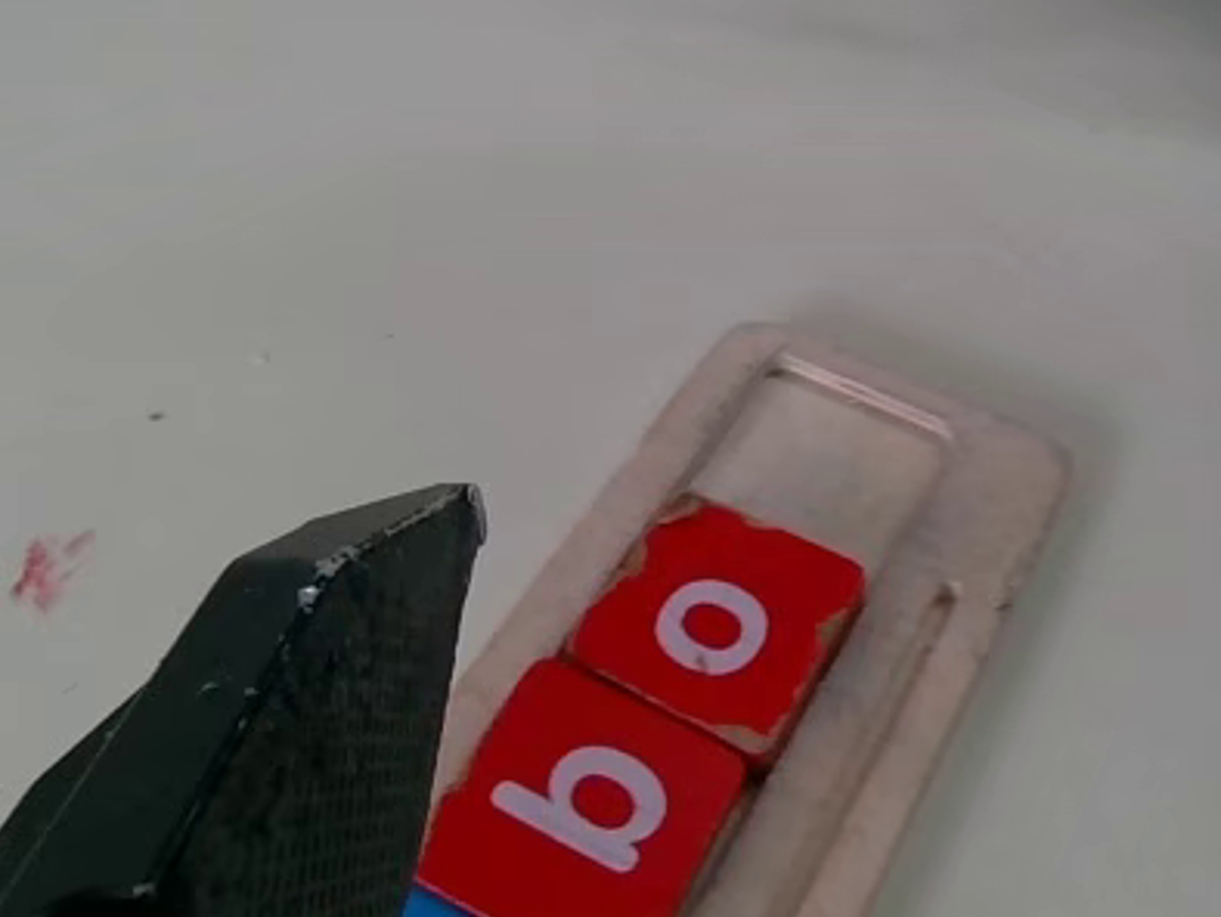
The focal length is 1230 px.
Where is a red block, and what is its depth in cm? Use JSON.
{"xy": [587, 807], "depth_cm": 14.9}
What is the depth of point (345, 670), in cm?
7.5
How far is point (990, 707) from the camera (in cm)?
17.3
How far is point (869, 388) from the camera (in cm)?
19.9
